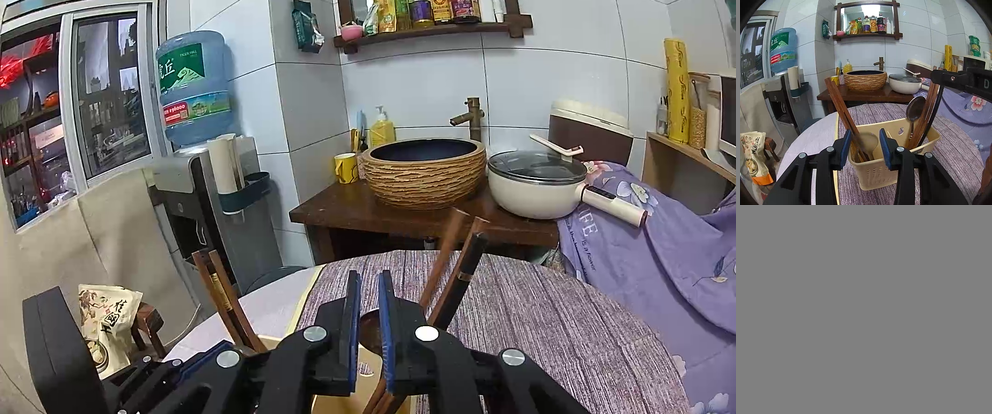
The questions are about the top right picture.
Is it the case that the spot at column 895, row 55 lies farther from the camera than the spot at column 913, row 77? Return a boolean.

True

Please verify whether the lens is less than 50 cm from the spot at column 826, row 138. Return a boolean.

True

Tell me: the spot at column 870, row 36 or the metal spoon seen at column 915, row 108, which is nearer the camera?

metal spoon seen at column 915, row 108

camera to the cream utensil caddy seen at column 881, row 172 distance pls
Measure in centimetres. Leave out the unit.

11.6

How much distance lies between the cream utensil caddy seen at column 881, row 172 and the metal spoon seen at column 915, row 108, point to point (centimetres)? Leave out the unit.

11.4

